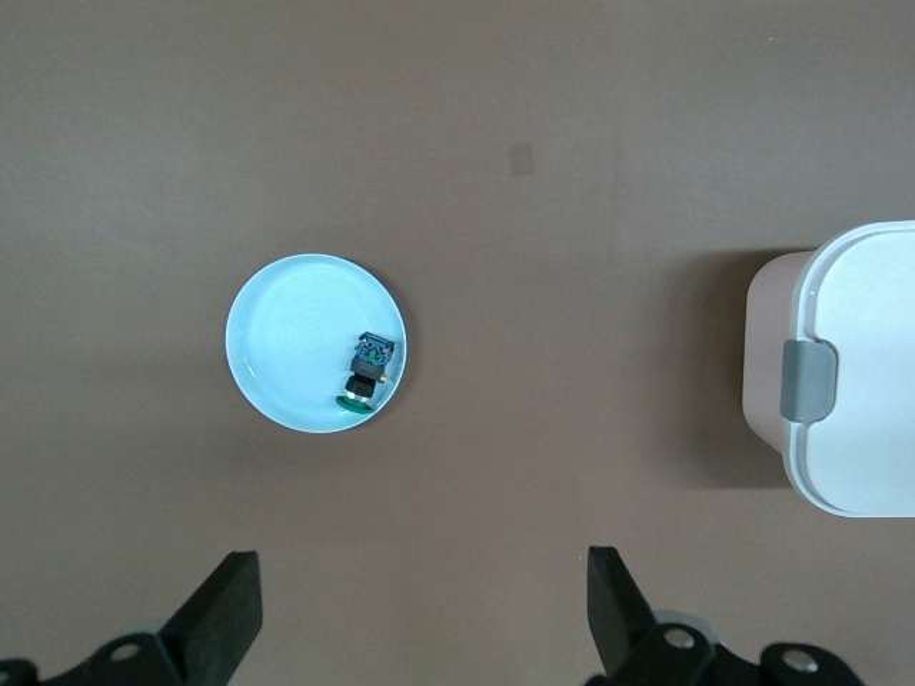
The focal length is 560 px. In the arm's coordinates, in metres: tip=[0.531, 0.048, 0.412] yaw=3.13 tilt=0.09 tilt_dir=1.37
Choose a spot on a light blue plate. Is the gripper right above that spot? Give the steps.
Light blue plate: pixel (303, 310)
Spot straight below the gripper: (459, 339)
Error right in the image ~ -0.158 m
Error up in the image ~ 0.032 m
Image right, in the arm's axes = (cos(yaw), sin(yaw)) = (cos(3.13), sin(3.13)) = (-1.000, 0.012)
Image up, in the arm's axes = (-sin(yaw), cos(yaw)) = (-0.012, -1.000)
Move = error right * image right + error up * image up = -0.158 * (-1.000, 0.012) + 0.032 * (-0.012, -1.000) = (0.158, -0.034) m
Goal = tip + move = (0.531, 0.048) + (0.158, -0.034) = (0.689, 0.014) m
Length of the move = sqrt(0.158**2 + (-0.034)**2) = 0.162 m
Lined up (within 0.02 m)? 0.162 >= 0.02, so no
